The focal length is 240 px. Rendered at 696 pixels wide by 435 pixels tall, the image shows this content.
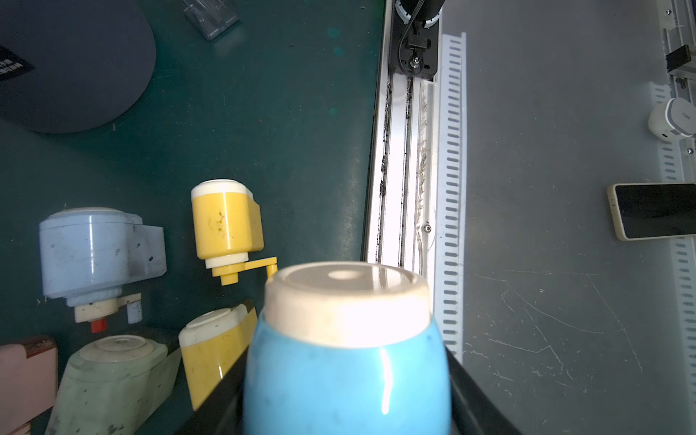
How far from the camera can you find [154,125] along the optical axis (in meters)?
0.291

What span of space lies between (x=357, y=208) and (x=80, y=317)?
26.9 centimetres

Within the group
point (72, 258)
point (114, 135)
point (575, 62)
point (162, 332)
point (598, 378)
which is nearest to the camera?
point (72, 258)

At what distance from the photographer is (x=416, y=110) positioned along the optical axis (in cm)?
34.2

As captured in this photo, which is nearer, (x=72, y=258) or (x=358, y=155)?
(x=72, y=258)

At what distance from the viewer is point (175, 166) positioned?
28.7cm

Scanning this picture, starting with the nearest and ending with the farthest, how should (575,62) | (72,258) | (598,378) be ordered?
(72,258), (598,378), (575,62)

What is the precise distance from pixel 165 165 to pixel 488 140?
0.422 meters

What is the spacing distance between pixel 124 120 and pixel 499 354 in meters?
0.523

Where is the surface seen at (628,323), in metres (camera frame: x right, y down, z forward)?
(0.385, 0.145, 0.330)

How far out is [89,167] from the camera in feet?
0.900

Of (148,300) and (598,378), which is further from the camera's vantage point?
(598,378)

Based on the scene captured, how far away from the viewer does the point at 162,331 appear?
25.0 centimetres

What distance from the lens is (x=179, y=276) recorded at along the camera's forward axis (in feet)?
0.890

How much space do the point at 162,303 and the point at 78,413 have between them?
103 millimetres

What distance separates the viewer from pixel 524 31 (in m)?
0.388

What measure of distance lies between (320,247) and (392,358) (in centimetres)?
24.3

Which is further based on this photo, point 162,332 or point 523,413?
point 523,413

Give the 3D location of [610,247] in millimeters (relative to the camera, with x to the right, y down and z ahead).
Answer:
(379, 50, 346)

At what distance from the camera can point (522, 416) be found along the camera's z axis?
293 mm

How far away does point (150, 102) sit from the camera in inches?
11.58

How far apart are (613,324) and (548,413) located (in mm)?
147

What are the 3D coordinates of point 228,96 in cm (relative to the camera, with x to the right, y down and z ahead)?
(-14.6, -13.4, 30.9)
